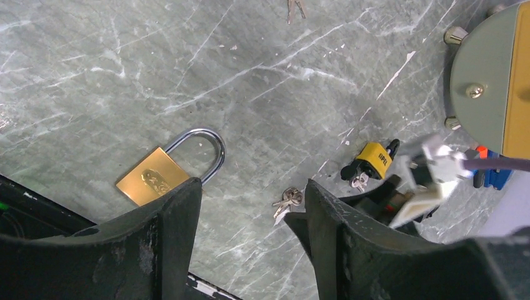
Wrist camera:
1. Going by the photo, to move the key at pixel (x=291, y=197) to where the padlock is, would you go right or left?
left
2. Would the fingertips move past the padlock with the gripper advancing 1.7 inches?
nope
